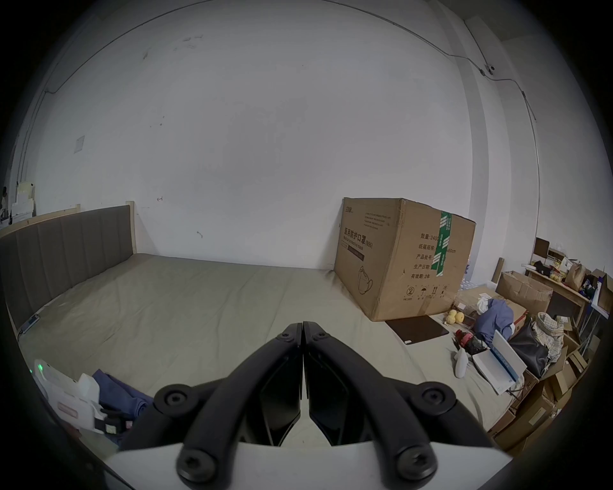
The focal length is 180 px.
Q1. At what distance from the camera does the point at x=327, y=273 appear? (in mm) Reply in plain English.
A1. The z-distance from the camera to the point at x=327, y=273 is 1139 mm.

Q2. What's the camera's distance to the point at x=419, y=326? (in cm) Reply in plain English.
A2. Measured from the camera, the point at x=419, y=326 is 62.1 cm away.

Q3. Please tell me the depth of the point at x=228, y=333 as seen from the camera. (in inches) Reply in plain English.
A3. The camera sees the point at x=228, y=333 at a depth of 19.3 in.

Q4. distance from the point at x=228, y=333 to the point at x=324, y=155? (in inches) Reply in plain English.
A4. In the real scene, the point at x=228, y=333 and the point at x=324, y=155 are separated by 42.0 in, point to point.

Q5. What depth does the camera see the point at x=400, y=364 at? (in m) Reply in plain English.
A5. The point at x=400, y=364 is at a depth of 0.429 m.

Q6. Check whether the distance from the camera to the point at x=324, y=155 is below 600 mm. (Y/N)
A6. N

